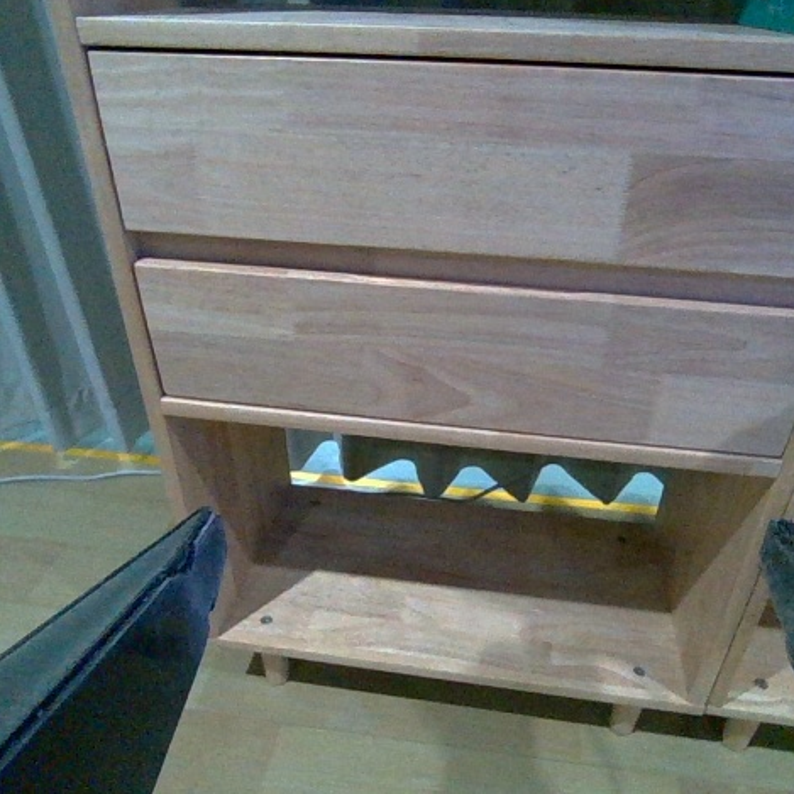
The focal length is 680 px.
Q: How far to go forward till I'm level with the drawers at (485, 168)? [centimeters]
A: 40.1 cm
